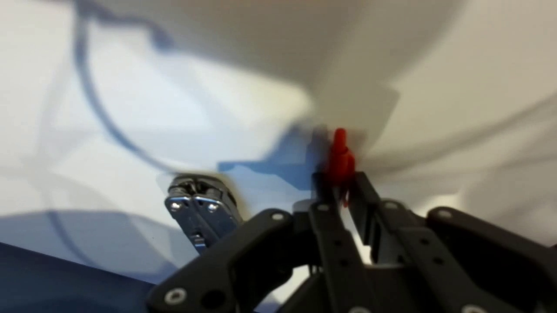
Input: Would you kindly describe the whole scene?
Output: A black gripper reaches in from the bottom of the view over a pale surface, with a small red object at its fingertips. A silver metal tool lies to the left, partly hidden by the gripper. Soft shadows fall across the surface, and a dark blue area fills the lower left corner.
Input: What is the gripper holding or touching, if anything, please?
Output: A small red object with a narrow tip
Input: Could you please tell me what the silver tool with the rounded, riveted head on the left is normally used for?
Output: It looks like the head of a hand tool such as pliers or a multitool, which is normally used for gripping or cutting things.
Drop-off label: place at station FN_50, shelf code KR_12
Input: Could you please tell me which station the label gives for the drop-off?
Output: The label gives station FN_50.
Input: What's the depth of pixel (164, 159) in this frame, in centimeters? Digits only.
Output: 16.2
